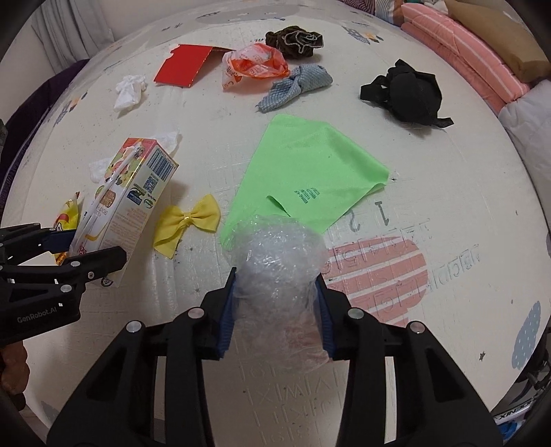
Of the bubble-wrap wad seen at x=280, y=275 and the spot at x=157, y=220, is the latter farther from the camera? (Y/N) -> Y.
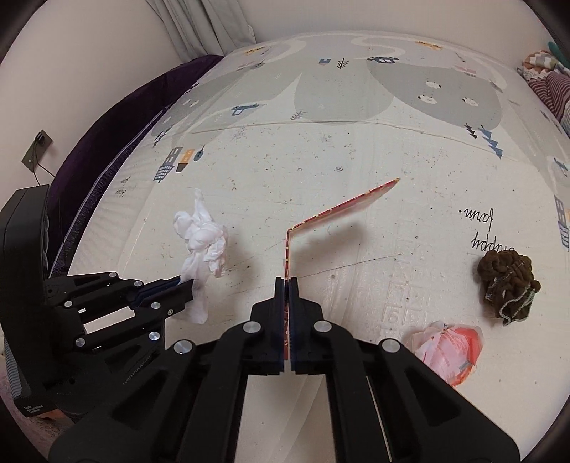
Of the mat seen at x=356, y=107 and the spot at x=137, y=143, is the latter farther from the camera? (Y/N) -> Y.
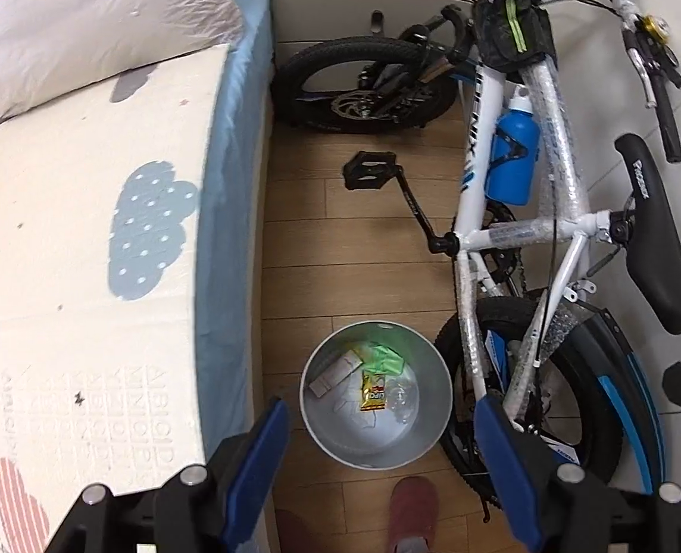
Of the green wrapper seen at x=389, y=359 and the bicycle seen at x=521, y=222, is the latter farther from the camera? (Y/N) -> N.
